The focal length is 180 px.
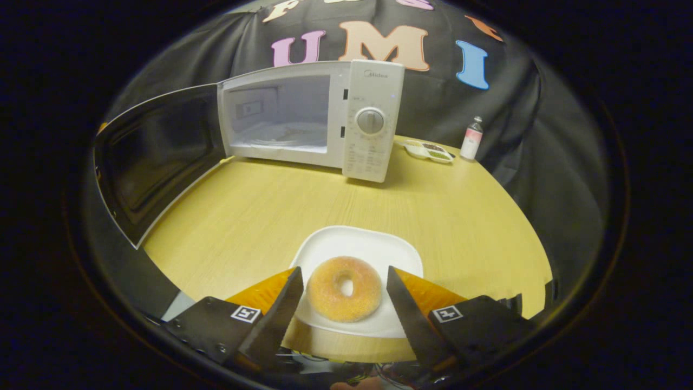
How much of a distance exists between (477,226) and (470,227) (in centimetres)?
2.0

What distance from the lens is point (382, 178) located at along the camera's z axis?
305mm

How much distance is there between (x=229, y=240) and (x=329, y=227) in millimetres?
144

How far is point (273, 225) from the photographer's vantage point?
0.223 meters

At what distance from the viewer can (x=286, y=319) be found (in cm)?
8.5

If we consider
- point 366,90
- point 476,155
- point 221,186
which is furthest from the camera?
point 476,155

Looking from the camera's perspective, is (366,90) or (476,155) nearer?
(366,90)

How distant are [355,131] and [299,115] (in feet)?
0.569

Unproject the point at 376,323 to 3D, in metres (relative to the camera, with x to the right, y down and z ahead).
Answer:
(0.027, 0.134, 0.123)

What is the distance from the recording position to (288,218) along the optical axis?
239mm

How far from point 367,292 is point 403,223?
0.141m

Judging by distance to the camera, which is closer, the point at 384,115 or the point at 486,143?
the point at 384,115

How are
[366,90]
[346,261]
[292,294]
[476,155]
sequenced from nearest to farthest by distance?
[292,294]
[346,261]
[366,90]
[476,155]

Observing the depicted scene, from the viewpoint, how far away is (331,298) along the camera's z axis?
123mm

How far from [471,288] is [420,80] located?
0.740 m

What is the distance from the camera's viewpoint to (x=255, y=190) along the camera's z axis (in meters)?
0.287

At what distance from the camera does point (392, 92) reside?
0.206 m

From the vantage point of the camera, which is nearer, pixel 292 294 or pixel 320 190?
pixel 292 294

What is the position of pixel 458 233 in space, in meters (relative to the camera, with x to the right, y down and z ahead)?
(0.177, 0.062, 0.231)

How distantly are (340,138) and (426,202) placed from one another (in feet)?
0.674

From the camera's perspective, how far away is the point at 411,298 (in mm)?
91

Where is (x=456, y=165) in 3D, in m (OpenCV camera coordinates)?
(0.343, -0.120, 0.464)

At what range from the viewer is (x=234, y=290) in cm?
13.6
